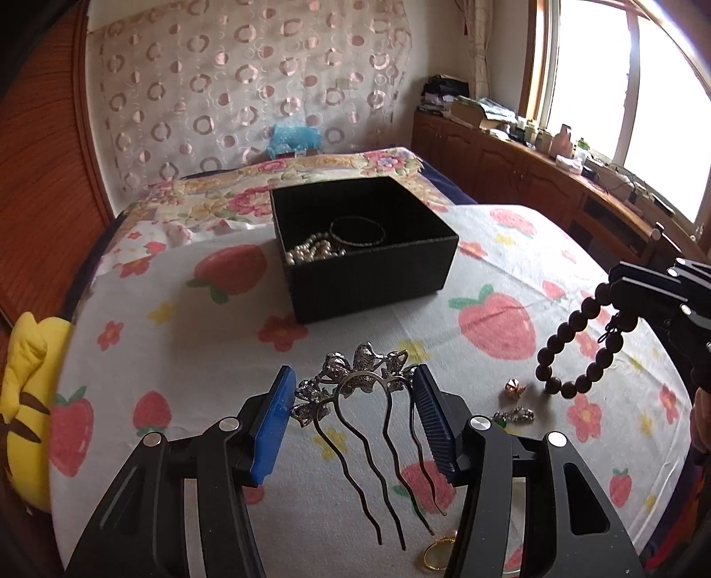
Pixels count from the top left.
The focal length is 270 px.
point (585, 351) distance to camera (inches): 7.3
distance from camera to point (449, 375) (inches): 6.9
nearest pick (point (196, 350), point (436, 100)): point (196, 350)
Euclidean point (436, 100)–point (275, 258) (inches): 84.6
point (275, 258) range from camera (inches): 10.0
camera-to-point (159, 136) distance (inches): 49.6
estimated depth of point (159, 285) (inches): 8.8
